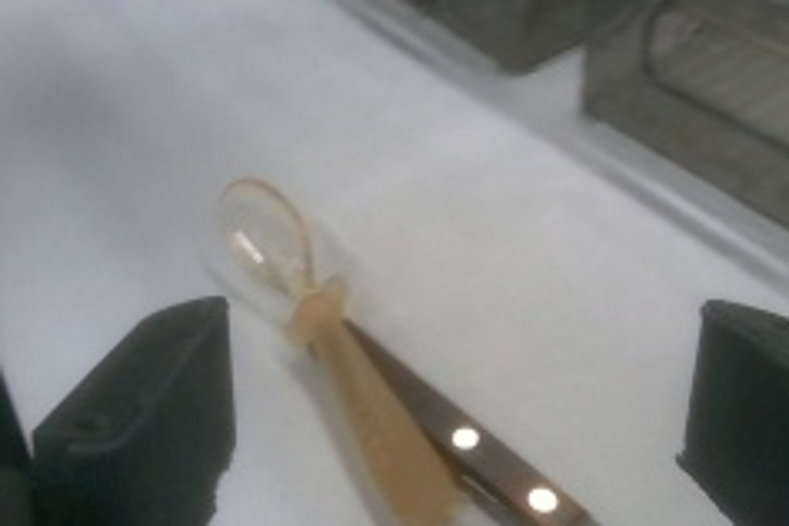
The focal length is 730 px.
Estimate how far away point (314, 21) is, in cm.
38.4
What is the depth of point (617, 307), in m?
0.24
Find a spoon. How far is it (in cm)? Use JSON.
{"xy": [261, 218], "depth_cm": 28.4}
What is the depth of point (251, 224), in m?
0.28
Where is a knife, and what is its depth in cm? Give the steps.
Position in the image: (534, 507)
Endpoints: (504, 518), (540, 474)
Size in pixels = sqrt((540 - 504)^2 + (518 - 474)^2) = 57 px
Real size: about 1.5 cm
Distance from the camera = focal length * real size / size in pixels = 730 * 1.5 / 57 = 19.2 cm
